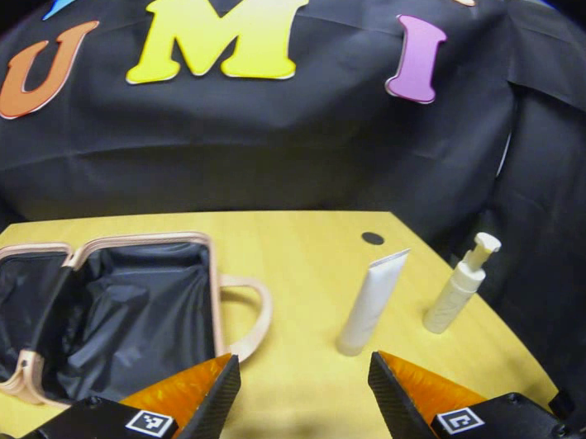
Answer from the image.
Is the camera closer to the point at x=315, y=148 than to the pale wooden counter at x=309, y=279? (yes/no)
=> no
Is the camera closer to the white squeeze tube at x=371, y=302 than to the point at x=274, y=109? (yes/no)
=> yes
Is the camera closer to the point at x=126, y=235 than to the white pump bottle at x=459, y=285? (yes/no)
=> no
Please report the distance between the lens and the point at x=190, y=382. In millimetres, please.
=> 91 millimetres, roughly.
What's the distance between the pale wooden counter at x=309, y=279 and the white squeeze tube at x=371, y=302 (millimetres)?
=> roughly 188 millimetres
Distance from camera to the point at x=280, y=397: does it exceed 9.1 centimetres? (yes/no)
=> yes
